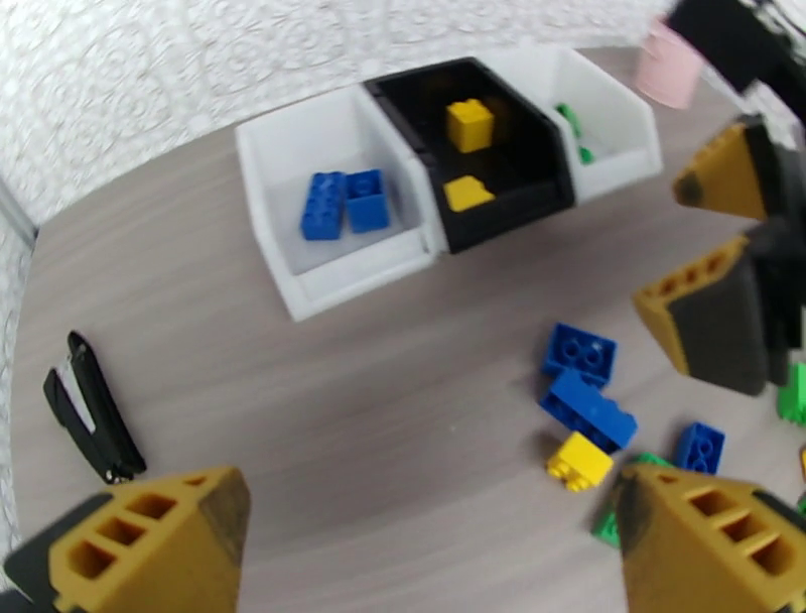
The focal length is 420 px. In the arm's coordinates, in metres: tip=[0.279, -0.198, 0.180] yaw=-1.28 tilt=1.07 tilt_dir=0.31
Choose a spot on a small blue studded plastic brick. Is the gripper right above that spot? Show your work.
Small blue studded plastic brick: at (368, 207)
Spot straight below the gripper: (430, 526)
Error right in the image ~ -0.047 m
Error up in the image ~ 0.227 m
Image right, in the arm's axes = (cos(yaw), sin(yaw)) = (cos(-1.28), sin(-1.28)) = (0.287, -0.958)
Image up, in the arm's axes = (-sin(yaw), cos(yaw)) = (0.958, 0.287)
Move = error right * image right + error up * image up = -0.047 * (0.287, -0.958) + 0.227 * (0.958, 0.287) = (0.204, 0.110) m
Goal = tip + move = (0.279, -0.198) + (0.204, 0.110) = (0.483, -0.088) m
Length of the move = sqrt(0.204**2 + 0.110**2) = 0.232 m
Lined up (within 0.02 m)? 0.232 >= 0.02, so no
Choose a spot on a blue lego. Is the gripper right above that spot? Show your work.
Blue lego: at (574, 403)
Spot straight below the gripper: (430, 526)
Error right in the image ~ 0.090 m
Error up in the image ~ 0.069 m
Image right, in the arm's axes = (cos(yaw), sin(yaw)) = (cos(-1.28), sin(-1.28)) = (0.287, -0.958)
Image up, in the arm's axes = (-sin(yaw), cos(yaw)) = (0.958, 0.287)
Move = error right * image right + error up * image up = 0.090 * (0.287, -0.958) + 0.069 * (0.958, 0.287) = (0.092, -0.066) m
Goal = tip + move = (0.279, -0.198) + (0.092, -0.066) = (0.371, -0.264) m
Length of the move = sqrt(0.092**2 + (-0.066)**2) = 0.113 m
Lined up (within 0.02 m)? 0.113 >= 0.02, so no
